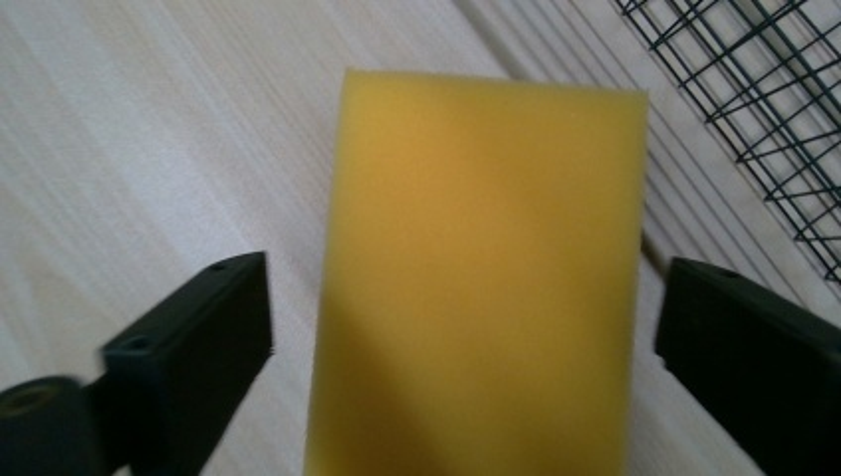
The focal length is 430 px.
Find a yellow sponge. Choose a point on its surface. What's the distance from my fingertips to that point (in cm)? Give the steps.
Where the fingertips would meet: at (453, 262), depth ~ 11.2 cm
Yellow sponge: at (480, 268), depth ~ 9.4 cm
Forward = object depth - fingertip depth = 9.4 - 11.2 = -1.8 cm
Right of the fingertips ~ 0.5 cm
Down from the fingertips ~ 0.0 cm
Straight-line distance = sqrt(forward**2 + right**2 + down**2) = sqrt((-1.8)**2 + 0.5**2 + 0.0**2) = 1.9 cm
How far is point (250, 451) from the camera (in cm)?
12.4
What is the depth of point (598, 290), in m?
0.094
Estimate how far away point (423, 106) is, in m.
0.096
